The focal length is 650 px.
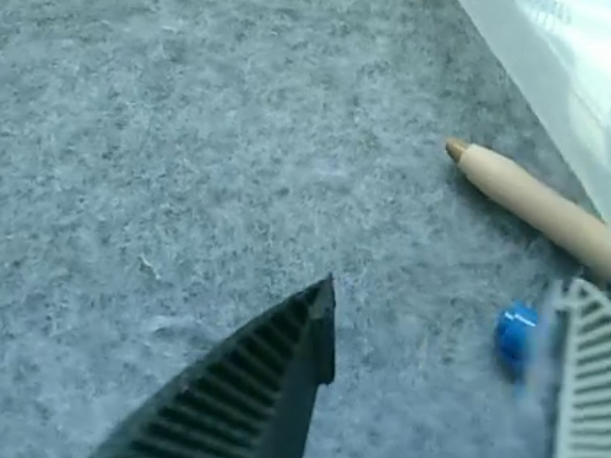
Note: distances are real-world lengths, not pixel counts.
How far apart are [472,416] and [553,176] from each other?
0.06 meters

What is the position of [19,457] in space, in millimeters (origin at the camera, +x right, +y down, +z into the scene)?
(-73, 58, 177)

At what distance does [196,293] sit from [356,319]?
44 mm

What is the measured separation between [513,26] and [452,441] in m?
0.11

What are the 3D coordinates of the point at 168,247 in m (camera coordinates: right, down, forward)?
(-0.038, 0.005, 0.184)

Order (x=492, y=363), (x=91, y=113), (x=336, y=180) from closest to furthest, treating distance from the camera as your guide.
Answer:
(x=492, y=363) → (x=336, y=180) → (x=91, y=113)

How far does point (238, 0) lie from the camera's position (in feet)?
0.66

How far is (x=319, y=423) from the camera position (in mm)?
163

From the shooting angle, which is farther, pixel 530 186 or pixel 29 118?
pixel 29 118

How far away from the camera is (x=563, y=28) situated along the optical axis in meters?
0.17

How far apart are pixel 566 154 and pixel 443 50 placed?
0.04 meters

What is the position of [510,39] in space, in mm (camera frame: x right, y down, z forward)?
(57, -53, 178)

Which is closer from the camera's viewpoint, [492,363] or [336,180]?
[492,363]

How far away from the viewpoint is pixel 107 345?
7.08 inches

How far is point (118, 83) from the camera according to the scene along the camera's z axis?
0.20m

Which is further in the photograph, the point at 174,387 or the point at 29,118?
the point at 29,118

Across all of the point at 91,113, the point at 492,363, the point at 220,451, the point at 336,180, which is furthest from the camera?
the point at 91,113

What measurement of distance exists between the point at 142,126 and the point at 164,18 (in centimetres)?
3.7

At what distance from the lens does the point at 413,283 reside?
0.549 feet

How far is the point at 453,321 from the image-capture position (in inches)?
6.41

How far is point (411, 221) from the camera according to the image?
0.562 feet

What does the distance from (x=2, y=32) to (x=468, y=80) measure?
5.88 inches

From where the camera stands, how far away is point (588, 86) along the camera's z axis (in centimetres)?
16.8
